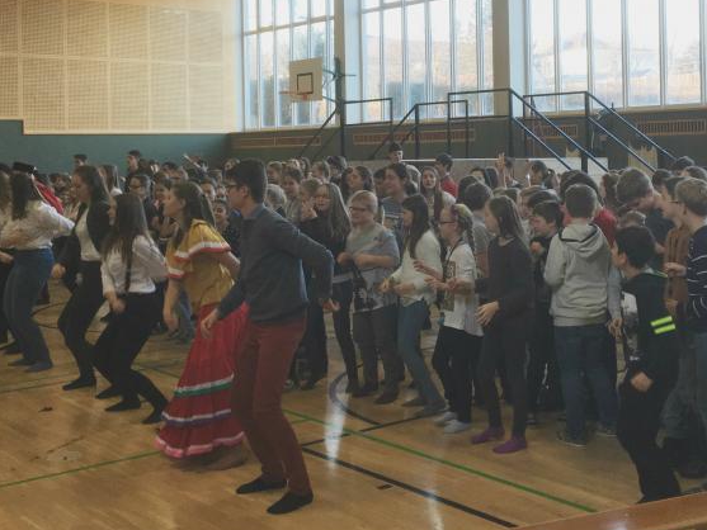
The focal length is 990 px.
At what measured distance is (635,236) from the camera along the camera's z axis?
15.2ft

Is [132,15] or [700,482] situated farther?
[132,15]

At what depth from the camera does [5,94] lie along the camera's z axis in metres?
21.9

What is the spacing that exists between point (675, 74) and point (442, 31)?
5.65 m

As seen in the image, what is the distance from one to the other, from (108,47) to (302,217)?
691 inches

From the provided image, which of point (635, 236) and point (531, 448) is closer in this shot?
point (635, 236)

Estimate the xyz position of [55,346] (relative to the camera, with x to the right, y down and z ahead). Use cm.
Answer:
(-290, 80, 975)

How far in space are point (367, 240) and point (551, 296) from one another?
4.32 ft

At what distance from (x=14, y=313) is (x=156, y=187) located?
7.99 feet

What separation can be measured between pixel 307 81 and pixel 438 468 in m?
16.9

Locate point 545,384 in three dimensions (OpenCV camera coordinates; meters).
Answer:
(1.32, 0.83, 6.80)

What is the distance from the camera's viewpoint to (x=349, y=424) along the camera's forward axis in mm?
6574

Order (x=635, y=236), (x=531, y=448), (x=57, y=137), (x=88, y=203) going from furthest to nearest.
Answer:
(x=57, y=137)
(x=88, y=203)
(x=531, y=448)
(x=635, y=236)

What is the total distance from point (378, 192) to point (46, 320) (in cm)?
416

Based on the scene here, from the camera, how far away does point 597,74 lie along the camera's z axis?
17686 mm

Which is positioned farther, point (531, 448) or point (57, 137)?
point (57, 137)

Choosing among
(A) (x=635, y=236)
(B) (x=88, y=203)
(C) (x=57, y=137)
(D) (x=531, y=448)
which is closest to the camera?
(A) (x=635, y=236)

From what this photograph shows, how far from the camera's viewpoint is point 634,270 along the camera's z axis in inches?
181

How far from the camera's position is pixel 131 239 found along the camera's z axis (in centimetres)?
661

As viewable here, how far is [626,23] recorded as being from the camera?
17.2m

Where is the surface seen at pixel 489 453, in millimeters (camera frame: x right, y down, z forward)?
(798, 1106, 5805)

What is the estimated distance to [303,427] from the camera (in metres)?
6.53

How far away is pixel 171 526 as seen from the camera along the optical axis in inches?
189
